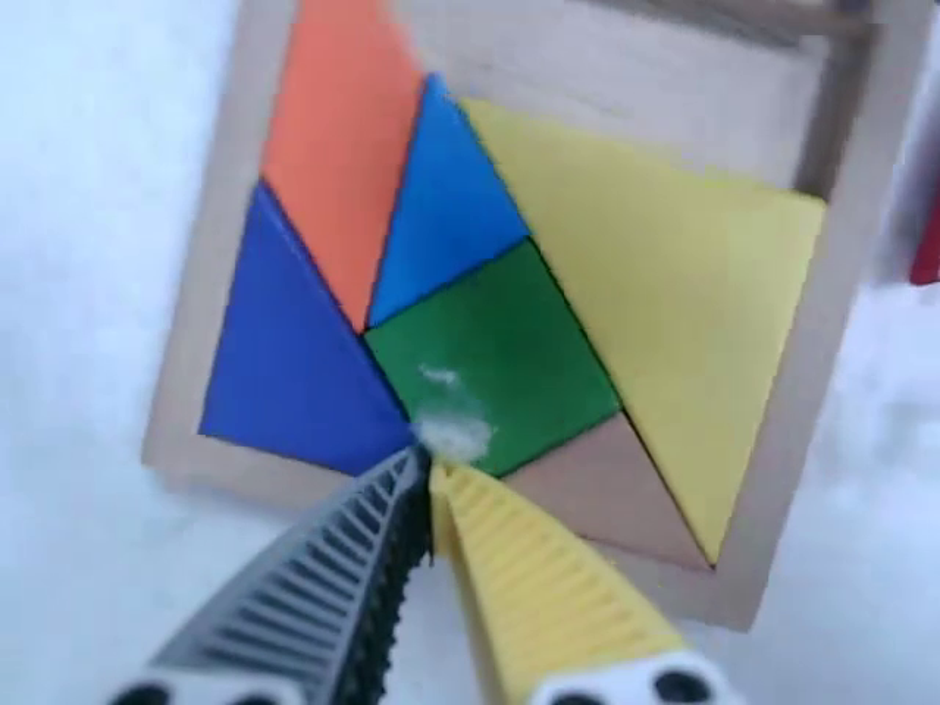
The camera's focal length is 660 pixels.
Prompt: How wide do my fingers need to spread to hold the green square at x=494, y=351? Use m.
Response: 0.042 m

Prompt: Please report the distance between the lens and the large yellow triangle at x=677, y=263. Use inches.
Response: 5.6 in

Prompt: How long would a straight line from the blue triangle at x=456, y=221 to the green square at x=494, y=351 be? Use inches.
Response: 1.2 in

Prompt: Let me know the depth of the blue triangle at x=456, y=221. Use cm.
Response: 14.3 cm

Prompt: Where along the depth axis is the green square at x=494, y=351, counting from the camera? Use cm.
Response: 14.4 cm

